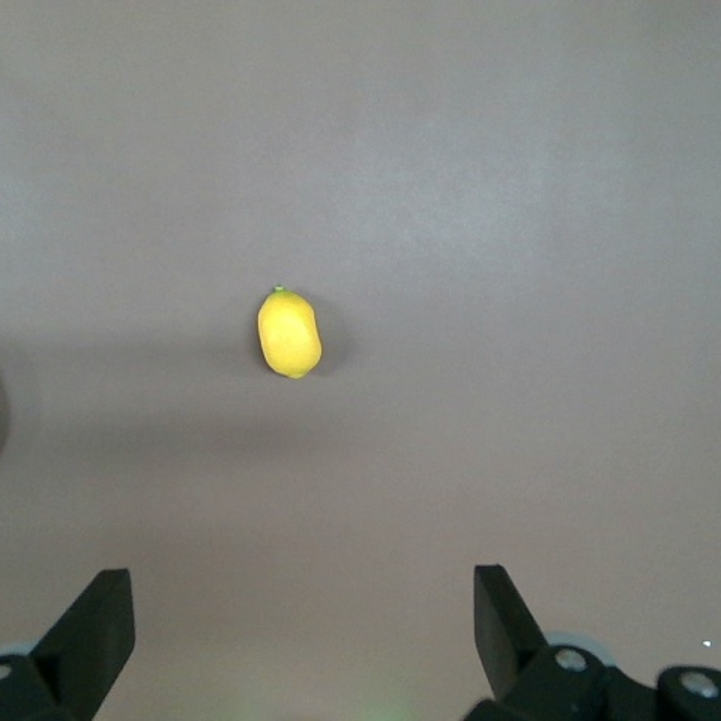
the yellow lemon @ x=290, y=344 span across ... 53 millimetres
the yellow lemon @ x=290, y=344 measured length ... 93 millimetres
